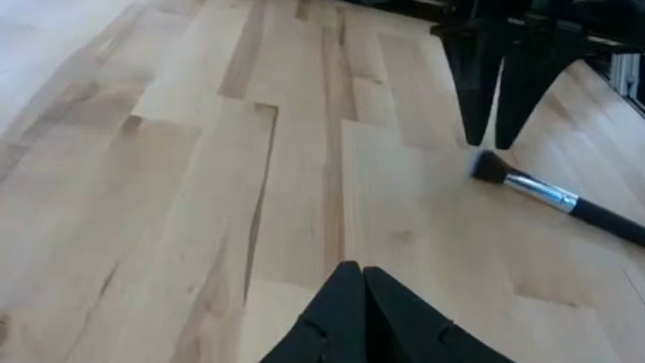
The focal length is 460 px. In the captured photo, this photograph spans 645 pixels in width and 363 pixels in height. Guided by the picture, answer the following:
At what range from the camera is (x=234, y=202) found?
0.23 m

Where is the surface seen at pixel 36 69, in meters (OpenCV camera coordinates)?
(-0.182, -0.071, 0.293)

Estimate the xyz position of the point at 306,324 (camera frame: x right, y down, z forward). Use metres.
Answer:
(-0.003, 0.023, 0.073)

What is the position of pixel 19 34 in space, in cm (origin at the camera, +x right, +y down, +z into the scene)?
(-21.1, -10.2, 32.2)

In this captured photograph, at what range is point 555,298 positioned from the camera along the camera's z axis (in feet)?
0.75

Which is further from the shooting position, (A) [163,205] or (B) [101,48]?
(B) [101,48]

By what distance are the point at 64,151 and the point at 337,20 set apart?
0.32 meters

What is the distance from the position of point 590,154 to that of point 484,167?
0.414ft

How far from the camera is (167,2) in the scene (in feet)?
1.40

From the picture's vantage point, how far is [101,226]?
204 mm

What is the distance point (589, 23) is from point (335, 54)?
0.672 feet

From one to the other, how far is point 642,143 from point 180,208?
40.4 cm

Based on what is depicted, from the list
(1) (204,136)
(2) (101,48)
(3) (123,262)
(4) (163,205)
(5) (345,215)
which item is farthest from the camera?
(2) (101,48)

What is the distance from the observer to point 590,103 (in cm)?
45.8

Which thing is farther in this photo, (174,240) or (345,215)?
(345,215)

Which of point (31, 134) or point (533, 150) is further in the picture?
point (533, 150)

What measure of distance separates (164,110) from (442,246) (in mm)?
185

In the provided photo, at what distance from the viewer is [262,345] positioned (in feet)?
0.57

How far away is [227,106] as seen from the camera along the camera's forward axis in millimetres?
306

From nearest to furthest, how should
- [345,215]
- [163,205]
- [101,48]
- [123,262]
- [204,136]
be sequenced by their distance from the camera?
[123,262] < [163,205] < [345,215] < [204,136] < [101,48]

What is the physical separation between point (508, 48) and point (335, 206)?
0.501ft

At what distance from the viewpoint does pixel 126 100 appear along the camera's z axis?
28.6cm

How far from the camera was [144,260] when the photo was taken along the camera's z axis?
19.5 centimetres
